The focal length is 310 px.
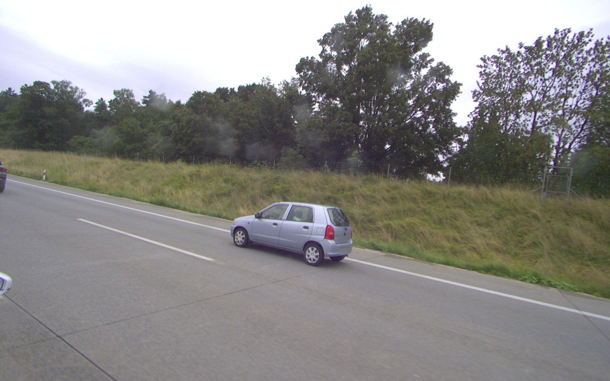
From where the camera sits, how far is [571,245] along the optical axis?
13.4 meters

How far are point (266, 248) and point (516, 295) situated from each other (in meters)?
6.06

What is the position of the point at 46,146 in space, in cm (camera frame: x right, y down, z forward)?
(-6463, -1253, 7793)

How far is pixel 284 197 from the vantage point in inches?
844

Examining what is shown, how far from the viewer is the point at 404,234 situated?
1581 cm

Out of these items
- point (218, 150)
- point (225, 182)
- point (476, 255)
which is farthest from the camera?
point (218, 150)

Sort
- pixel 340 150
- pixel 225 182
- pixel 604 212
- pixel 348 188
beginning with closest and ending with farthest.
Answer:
pixel 604 212, pixel 348 188, pixel 225 182, pixel 340 150

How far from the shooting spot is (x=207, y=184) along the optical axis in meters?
26.1

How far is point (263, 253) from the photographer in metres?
8.23

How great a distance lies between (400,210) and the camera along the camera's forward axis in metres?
17.7

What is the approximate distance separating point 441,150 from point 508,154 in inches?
205

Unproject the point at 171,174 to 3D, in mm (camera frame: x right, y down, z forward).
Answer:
(-12534, -2223, 29161)

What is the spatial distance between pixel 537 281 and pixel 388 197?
31.6 ft

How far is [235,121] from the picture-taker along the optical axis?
147 ft

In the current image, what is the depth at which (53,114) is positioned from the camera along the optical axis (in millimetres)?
78403

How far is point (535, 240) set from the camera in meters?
13.9

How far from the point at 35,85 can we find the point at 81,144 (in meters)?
28.8

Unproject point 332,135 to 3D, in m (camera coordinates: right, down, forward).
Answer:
(2.33, -5.36, 27.52)

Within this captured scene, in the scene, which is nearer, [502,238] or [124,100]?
[502,238]

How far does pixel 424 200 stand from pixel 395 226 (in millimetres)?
3043

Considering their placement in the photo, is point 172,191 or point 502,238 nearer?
point 502,238

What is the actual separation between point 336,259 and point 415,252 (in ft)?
19.6

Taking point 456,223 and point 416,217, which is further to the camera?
point 416,217
